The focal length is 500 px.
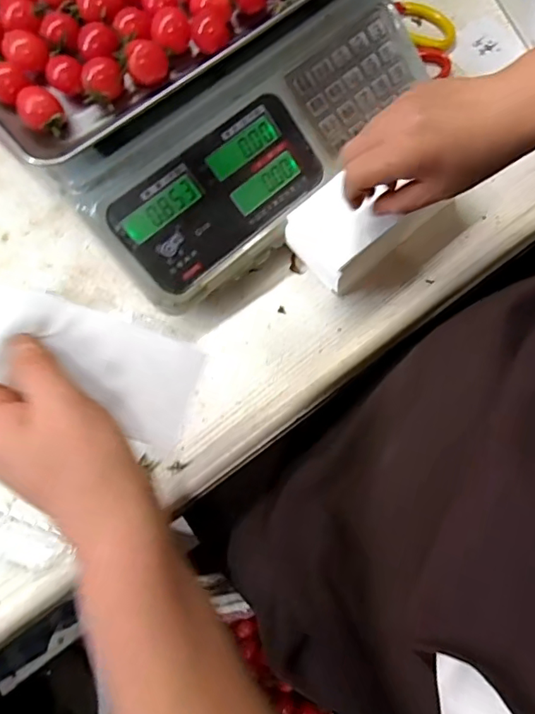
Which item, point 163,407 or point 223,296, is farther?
point 223,296

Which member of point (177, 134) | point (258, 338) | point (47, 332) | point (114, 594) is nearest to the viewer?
point (114, 594)

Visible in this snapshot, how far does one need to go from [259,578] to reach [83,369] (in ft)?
0.75

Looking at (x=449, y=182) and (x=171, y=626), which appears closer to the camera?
(x=171, y=626)

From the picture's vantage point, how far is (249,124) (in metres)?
0.41

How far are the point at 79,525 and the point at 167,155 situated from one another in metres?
0.28

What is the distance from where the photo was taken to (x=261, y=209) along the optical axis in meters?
0.42

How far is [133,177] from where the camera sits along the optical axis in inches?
15.24

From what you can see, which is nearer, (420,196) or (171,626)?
(171,626)

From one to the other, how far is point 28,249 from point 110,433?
293 mm

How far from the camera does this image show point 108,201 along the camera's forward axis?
0.38 m

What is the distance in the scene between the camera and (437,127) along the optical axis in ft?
0.97

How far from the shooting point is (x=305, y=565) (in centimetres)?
37.5

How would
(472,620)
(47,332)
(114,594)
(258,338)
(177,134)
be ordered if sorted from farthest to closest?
(258,338) → (177,134) → (47,332) → (114,594) → (472,620)

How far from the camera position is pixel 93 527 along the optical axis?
0.25m

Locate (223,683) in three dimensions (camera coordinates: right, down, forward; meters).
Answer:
(-0.019, 0.161, 0.260)

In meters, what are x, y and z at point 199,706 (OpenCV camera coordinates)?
(-0.029, 0.159, 0.242)

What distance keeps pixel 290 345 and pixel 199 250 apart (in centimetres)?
11.1

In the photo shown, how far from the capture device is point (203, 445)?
0.42 metres

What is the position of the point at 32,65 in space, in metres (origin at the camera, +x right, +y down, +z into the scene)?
(-0.162, -0.207, 0.363)

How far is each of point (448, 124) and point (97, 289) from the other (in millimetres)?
324

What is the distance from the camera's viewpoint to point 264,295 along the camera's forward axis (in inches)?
17.77

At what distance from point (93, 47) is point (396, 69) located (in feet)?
0.83
